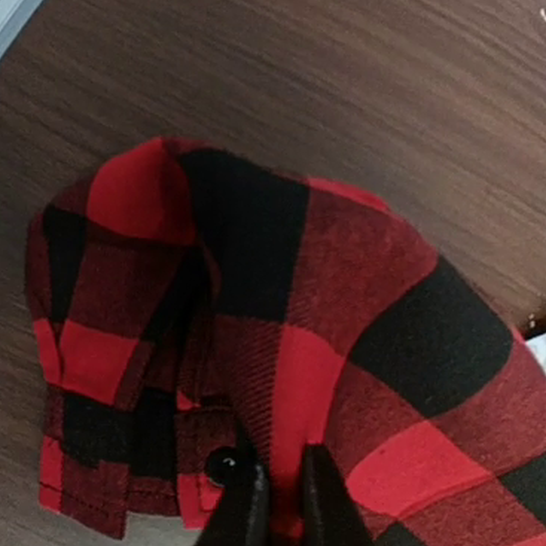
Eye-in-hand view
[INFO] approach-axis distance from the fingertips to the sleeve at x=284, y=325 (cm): 1.6
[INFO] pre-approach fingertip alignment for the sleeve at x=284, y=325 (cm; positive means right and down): [-0.1, -2.5]
